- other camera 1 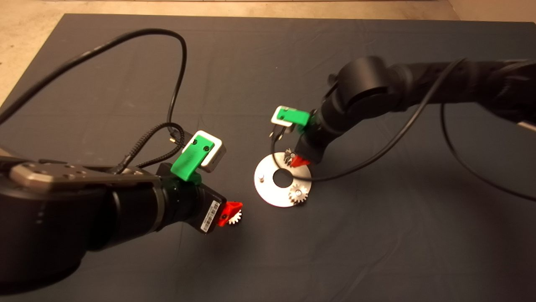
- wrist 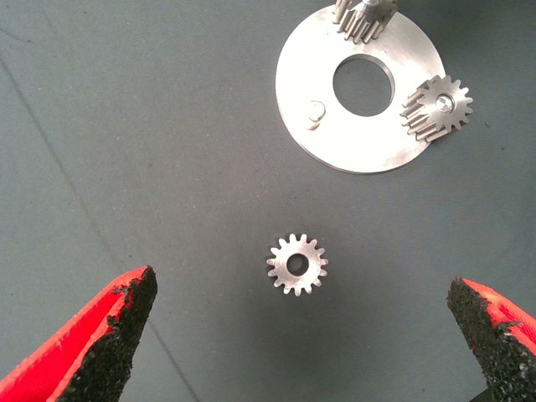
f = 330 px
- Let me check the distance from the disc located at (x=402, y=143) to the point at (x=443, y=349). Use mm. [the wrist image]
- 163 mm
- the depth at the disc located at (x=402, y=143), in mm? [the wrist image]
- 250 mm
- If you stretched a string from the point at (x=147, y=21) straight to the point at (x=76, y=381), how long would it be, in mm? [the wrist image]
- 259 mm
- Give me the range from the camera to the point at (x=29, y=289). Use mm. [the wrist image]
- 224 mm
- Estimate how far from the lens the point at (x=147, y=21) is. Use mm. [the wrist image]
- 245 mm
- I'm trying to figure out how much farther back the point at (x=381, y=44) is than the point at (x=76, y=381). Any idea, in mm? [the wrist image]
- 193 mm
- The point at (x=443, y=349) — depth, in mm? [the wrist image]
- 249 mm
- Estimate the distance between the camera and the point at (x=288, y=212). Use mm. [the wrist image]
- 245 mm
